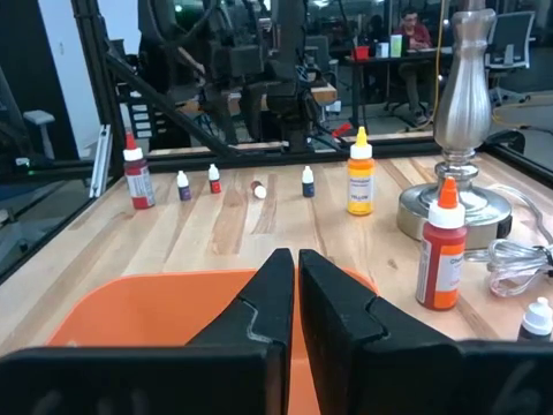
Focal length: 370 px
Who's closer to the camera, the spot at x=39, y=304 or the spot at x=297, y=387?
1) the spot at x=39, y=304
2) the spot at x=297, y=387
Answer:
2
Check whether the distance from the camera to the spot at x=233, y=36 is below 40 inches.
1) No
2) Yes
Answer:
2
Between the spot at x=278, y=315 and the spot at x=123, y=297, which is further from where the shot was taken?
1) the spot at x=123, y=297
2) the spot at x=278, y=315
Answer:
1
whether the spot at x=449, y=171 is farther from the viewer than the spot at x=39, y=48
1) No
2) Yes
Answer:
1
